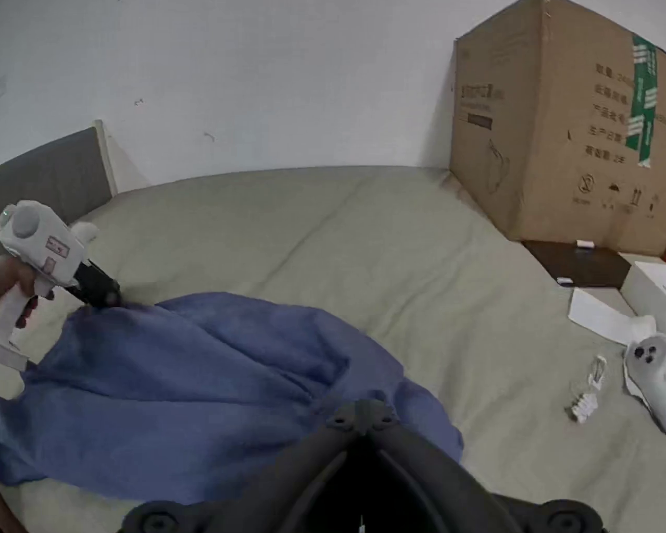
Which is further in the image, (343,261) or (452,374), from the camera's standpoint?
(343,261)

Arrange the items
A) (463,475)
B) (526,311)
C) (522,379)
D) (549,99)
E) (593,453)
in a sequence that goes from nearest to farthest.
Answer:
(463,475)
(593,453)
(522,379)
(526,311)
(549,99)

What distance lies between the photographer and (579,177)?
1.379 ft

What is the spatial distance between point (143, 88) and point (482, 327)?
144.8cm

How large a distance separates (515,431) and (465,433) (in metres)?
0.05

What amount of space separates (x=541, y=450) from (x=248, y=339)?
11.46 inches

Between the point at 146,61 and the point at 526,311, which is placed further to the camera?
the point at 146,61

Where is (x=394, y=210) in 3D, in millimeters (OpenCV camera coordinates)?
(137, -127, 649)

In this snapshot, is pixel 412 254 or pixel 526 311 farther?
pixel 412 254

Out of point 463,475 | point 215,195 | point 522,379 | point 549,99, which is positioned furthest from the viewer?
point 215,195

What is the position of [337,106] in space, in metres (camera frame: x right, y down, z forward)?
(0.006, -0.577, 0.968)

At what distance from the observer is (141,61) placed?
0.89m

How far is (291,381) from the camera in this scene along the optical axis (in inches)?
9.72

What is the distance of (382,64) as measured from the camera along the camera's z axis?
34.32 inches

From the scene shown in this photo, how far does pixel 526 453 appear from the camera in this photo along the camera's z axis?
0.18m

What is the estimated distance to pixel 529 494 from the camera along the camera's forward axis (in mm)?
151

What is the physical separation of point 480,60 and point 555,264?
1.910 ft

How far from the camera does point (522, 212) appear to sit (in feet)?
1.60

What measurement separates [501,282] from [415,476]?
0.41 meters

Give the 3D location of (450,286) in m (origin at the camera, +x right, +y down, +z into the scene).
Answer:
(0.166, 0.027, 0.395)

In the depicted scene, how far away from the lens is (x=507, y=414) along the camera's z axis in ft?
0.72

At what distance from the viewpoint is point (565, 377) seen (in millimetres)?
239

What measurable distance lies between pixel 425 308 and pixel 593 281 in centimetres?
33.3
